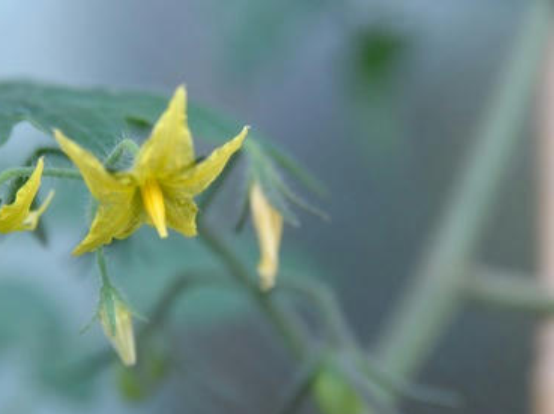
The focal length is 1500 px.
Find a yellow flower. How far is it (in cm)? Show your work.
Location: (150, 180)
Opposite edges: (72, 252), (246, 126)
Size in the image = √((246 - 72)² + (252 - 126)²) = 215 px
Real size ≈ 2.1 cm
Depth = focal length × real size / size in the image = 1500 × 2.1 / 215 = 14.7 cm
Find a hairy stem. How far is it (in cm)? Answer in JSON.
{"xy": [27, 173], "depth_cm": 15.4}
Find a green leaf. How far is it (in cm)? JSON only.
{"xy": [42, 113], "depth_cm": 16.8}
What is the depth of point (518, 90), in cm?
29.0
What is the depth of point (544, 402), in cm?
26.9
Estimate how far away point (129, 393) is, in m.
0.24
